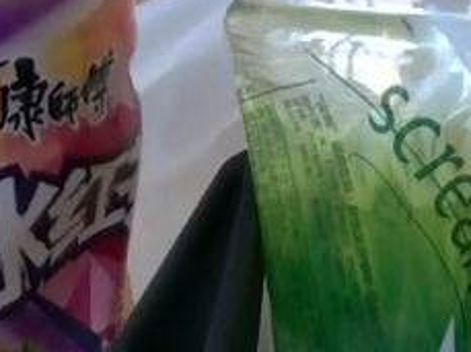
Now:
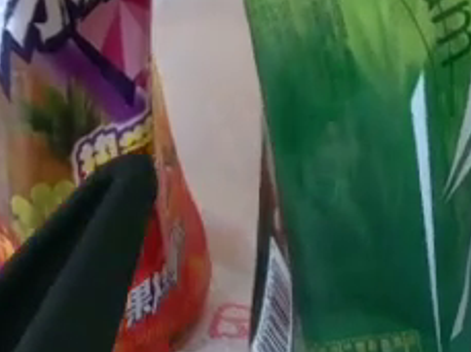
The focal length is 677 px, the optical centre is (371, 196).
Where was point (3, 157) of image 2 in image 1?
out of view
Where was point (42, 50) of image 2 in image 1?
out of view
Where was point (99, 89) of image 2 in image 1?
[60, 347]
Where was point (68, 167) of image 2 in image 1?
out of view
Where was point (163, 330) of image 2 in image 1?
out of view
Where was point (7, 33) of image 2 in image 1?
out of view
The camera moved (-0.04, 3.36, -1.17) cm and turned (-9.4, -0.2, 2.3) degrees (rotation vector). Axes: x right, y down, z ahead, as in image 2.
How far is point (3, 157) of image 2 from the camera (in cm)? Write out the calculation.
Same point in image 1: out of view, so can't triangulate
Depth ≈ 14.8 cm
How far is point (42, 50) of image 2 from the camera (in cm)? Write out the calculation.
Same point in image 1: out of view, so can't triangulate
Depth ≈ 13.4 cm
